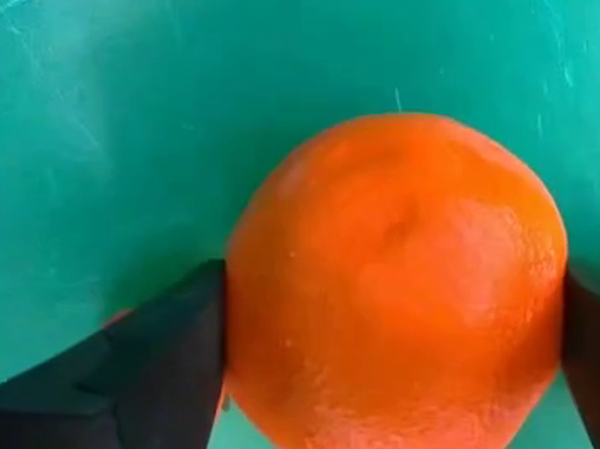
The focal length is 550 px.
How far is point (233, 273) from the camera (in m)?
0.095
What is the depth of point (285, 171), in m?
0.099
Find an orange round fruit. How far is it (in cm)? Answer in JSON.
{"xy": [398, 245], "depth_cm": 8.7}
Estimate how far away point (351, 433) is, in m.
0.087
